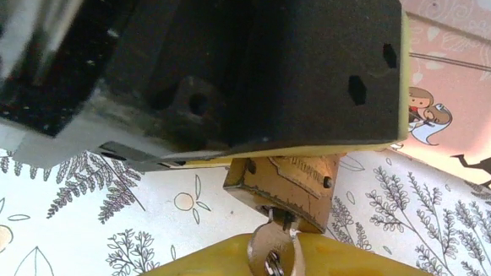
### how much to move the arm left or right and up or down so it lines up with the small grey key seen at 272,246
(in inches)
left 0.1 and up 0.4

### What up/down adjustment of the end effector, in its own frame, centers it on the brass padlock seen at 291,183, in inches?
up 1.0

